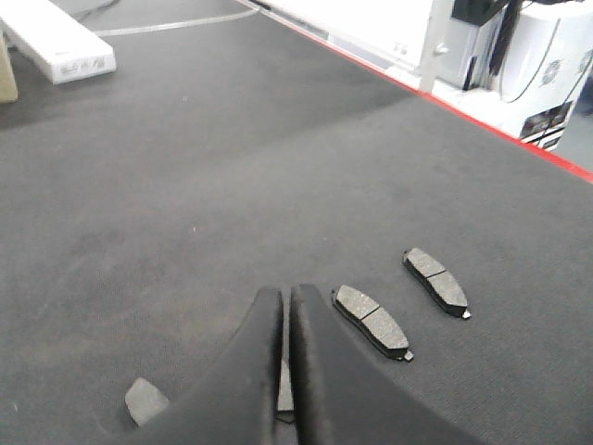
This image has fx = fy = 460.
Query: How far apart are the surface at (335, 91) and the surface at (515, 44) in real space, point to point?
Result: About 37.4 inches
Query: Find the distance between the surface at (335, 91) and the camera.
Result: About 40.0 inches
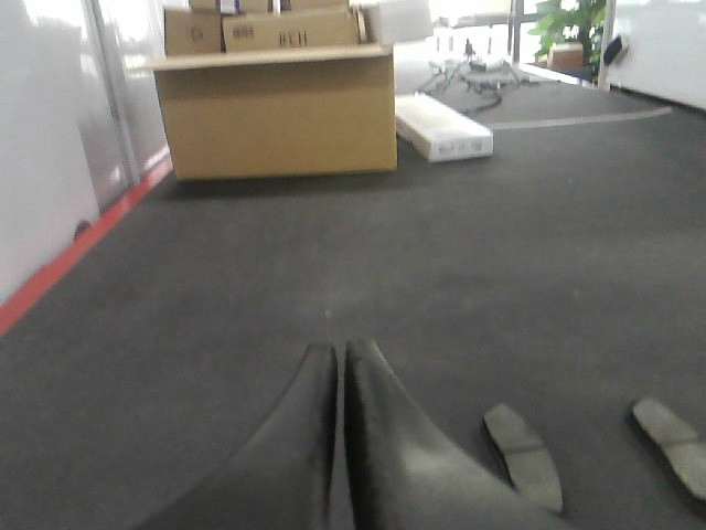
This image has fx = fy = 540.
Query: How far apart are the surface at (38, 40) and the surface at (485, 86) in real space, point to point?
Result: About 63.8 inches
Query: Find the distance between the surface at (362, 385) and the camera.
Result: About 4.0 inches
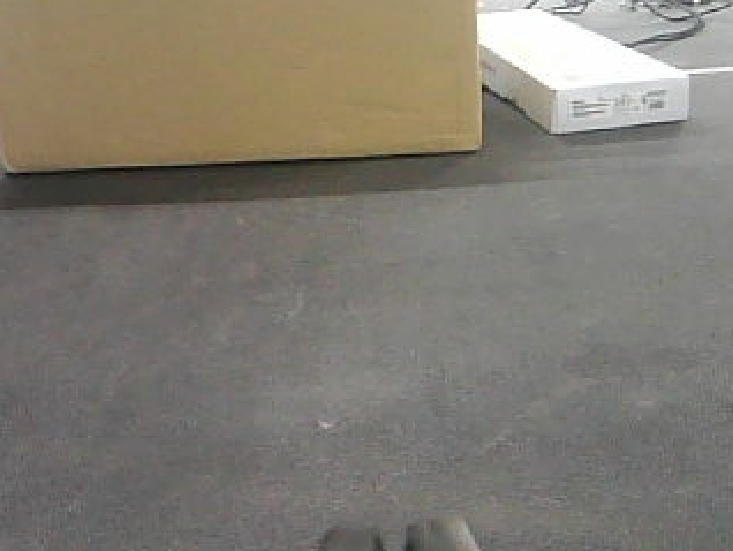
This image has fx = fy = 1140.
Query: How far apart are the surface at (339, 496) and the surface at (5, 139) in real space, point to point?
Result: About 28.7 inches
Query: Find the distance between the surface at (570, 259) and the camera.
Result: About 30.4 inches
